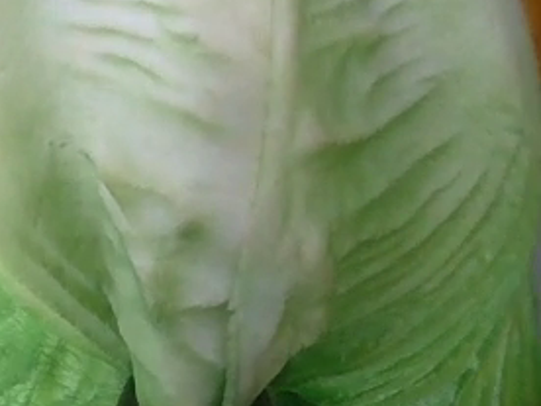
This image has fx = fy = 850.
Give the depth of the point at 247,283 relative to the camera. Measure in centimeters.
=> I'd estimate 11.1 cm.
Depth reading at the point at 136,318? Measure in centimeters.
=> Around 11.0 cm.
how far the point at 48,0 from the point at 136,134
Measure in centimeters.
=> approx 2.1 cm
